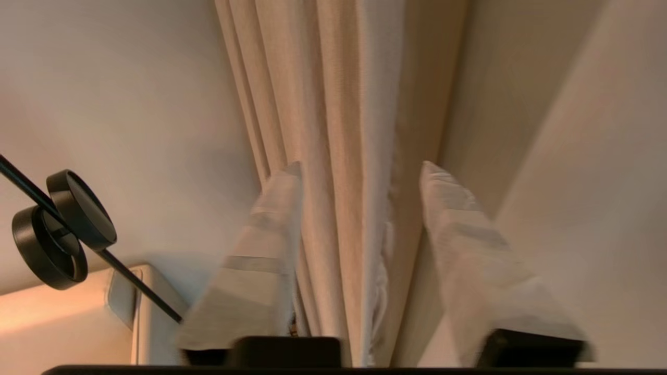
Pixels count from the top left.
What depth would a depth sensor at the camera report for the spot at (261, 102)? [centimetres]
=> 44.2 centimeters
